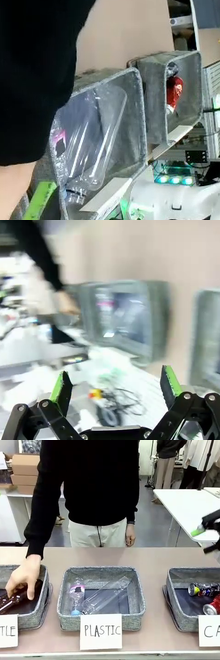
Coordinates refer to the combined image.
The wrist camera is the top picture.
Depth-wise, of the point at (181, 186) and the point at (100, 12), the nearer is the point at (100, 12).
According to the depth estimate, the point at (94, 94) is 67.1 cm from the camera.
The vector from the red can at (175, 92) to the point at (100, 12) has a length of 34.3 cm.
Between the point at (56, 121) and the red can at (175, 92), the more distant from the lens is the red can at (175, 92).
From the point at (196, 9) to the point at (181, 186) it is 118.9 cm.
